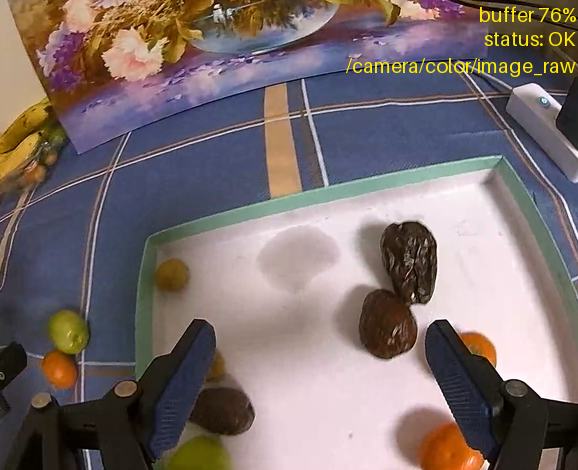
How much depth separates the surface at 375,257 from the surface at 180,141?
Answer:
Roughly 11.4 cm.
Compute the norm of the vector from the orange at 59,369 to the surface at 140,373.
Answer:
Roughly 9.7 cm.
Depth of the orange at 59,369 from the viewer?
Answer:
Roughly 19.8 cm.
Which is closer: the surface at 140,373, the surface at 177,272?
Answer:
The surface at 140,373.
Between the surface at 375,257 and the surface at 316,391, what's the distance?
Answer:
Roughly 9.9 cm.
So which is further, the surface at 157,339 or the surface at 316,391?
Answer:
The surface at 157,339.
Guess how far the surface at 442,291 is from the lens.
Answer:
Roughly 19.4 cm.
